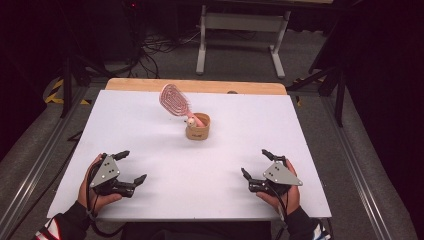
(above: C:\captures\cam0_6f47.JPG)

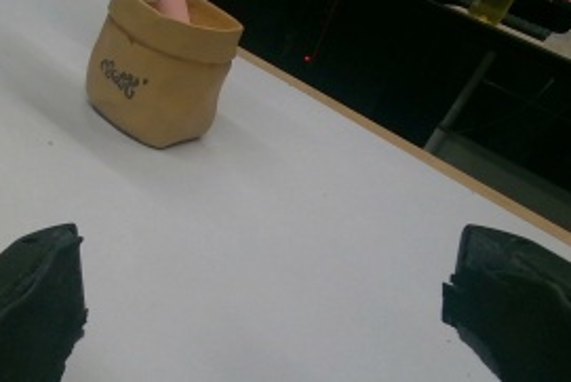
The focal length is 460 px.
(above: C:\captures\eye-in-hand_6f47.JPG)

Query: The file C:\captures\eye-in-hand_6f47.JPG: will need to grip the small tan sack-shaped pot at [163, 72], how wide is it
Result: About 7.9 cm
